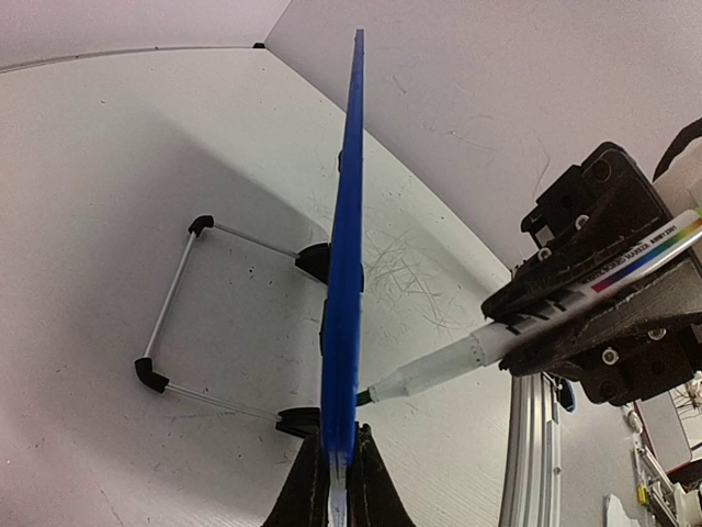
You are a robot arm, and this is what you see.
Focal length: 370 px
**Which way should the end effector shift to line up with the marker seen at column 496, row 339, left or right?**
Right

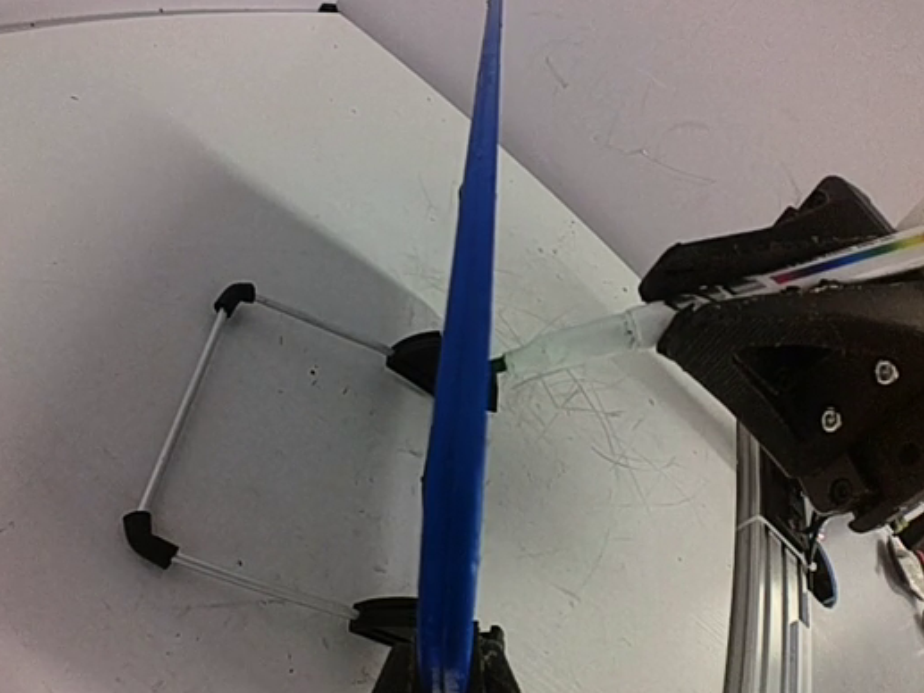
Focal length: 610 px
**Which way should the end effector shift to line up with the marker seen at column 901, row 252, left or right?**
Right

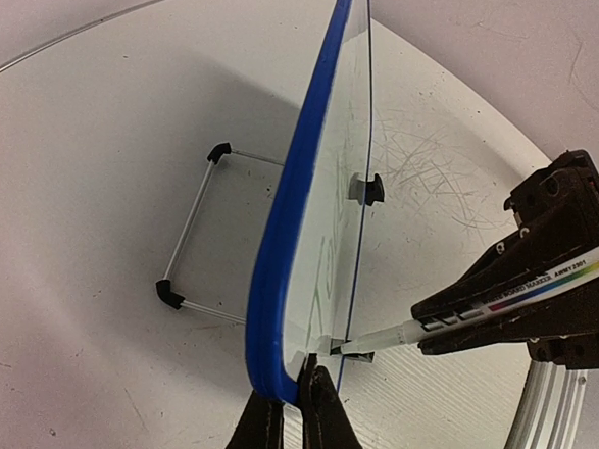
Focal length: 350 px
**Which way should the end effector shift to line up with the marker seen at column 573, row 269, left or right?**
Right

